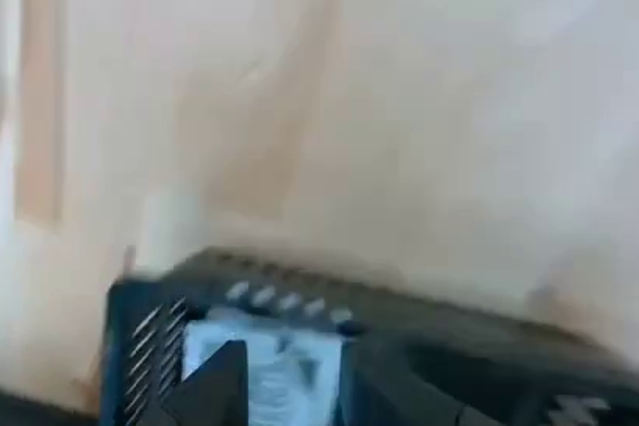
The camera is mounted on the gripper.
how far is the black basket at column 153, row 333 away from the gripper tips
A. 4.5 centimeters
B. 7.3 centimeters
A.
